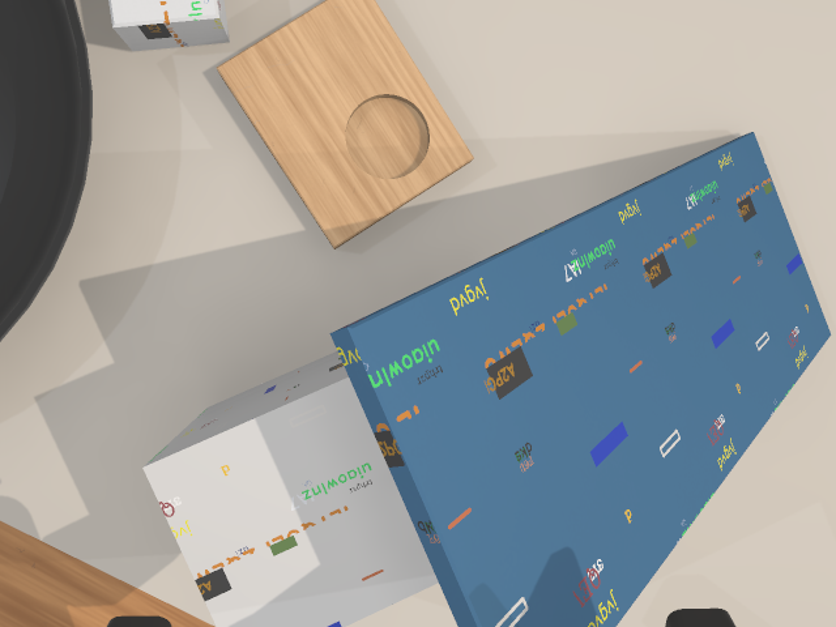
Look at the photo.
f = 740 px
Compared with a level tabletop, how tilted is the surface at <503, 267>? 39 degrees.
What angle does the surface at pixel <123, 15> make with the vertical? 90 degrees.
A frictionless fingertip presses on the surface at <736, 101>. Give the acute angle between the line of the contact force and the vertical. 0 degrees.
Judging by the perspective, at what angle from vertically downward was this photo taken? 7 degrees.
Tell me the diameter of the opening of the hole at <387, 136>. 26 millimeters.
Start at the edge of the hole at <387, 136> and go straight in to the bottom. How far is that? 4 millimeters.
